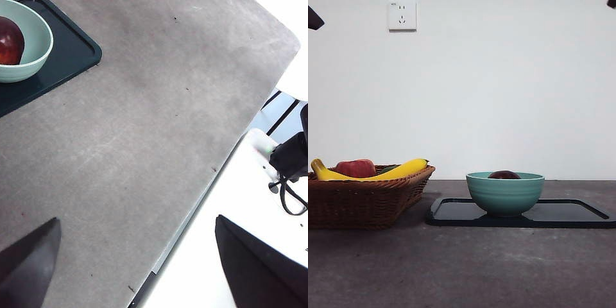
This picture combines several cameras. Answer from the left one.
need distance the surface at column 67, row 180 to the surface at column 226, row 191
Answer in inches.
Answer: Roughly 9.4 inches.
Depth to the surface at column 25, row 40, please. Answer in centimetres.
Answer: Roughly 39.3 centimetres.
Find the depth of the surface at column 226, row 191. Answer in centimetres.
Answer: Roughly 44.7 centimetres.
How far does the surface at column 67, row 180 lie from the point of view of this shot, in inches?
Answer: Roughly 13.6 inches.
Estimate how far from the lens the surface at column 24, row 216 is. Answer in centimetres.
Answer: Roughly 30.5 centimetres.
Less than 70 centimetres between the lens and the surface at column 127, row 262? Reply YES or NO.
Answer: YES.
